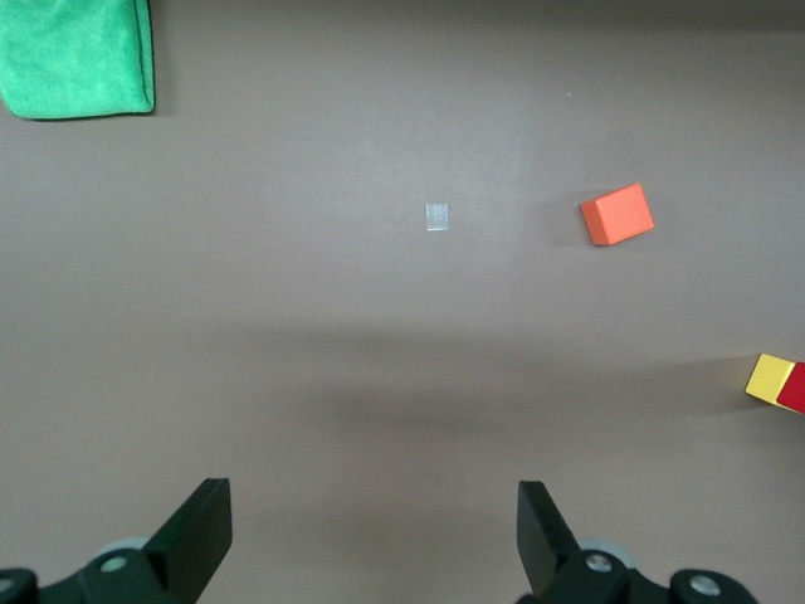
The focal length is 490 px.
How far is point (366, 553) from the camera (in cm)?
60.8
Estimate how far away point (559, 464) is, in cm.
58.8
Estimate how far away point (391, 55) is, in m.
0.529
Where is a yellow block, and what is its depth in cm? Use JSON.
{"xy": [772, 370], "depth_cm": 54.3}
